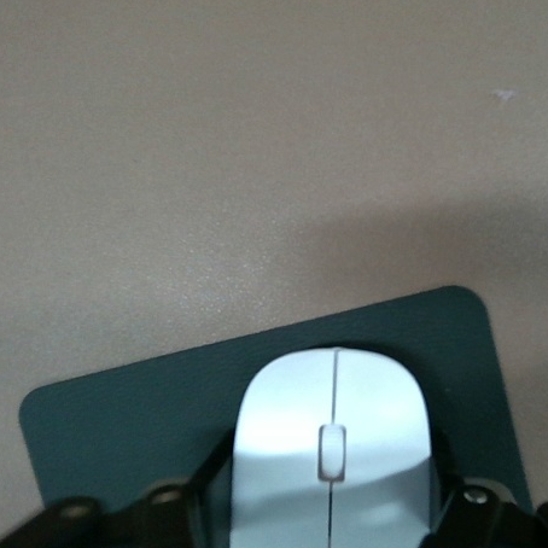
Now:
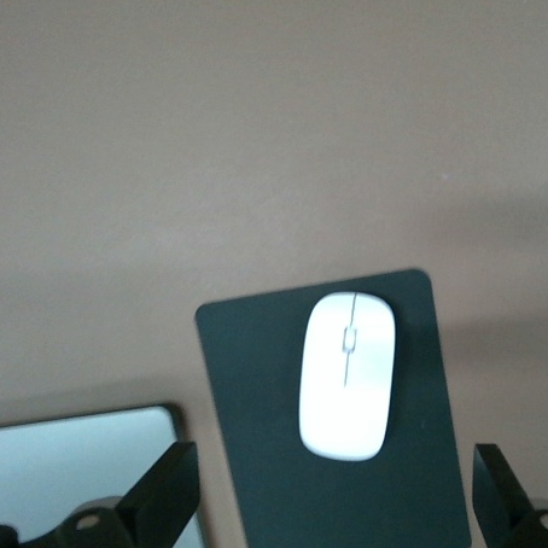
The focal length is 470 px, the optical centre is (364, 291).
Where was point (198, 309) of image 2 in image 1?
[27, 398]
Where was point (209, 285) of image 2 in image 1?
[47, 349]
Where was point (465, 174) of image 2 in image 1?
[545, 94]
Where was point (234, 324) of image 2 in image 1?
[100, 424]
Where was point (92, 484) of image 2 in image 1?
out of view
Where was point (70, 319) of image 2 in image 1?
out of view
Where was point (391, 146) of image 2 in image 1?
[394, 49]
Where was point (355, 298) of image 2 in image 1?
[337, 361]
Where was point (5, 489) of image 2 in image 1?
out of view
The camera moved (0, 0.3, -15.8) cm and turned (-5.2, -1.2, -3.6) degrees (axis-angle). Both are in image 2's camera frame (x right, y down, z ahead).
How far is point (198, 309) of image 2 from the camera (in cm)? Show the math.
Same point in image 1: (27, 398)
Lens distortion: small
With the camera's turn undone = (27, 398) rotated by (5.2, 1.2, 3.6) degrees = (42, 332)
Parallax in x = 42 − 198 = -156 px
Pixels from centre = 42 − 364 = -322 px
Depth = (focal length × move right − pixels from centre × move ahead) ÷ parallax = (470 × 0 − (-322) × (-15.8)) ÷ (-156) = (0 − 5087.6) ÷ (-156) = -5087.6 ÷ (-156) = 32.6 cm
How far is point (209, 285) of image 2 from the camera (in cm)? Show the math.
Same point in image 1: (47, 349)
Lens distortion: small
With the camera's turn undone = (47, 349) rotated by (5.2, 1.2, 3.6) degrees = (61, 286)
Parallax in x = 61 − 209 = -148 px
Pixels from centre = 61 − 364 = -303 px
Depth = (focal length × move right − pixels from centre × move ahead) ÷ parallax = (470 × 0 − (-303) × (-15.8)) ÷ (-148) = (0 − 4787.4) ÷ (-148) = -4787.4 ÷ (-148) = 32.3 cm
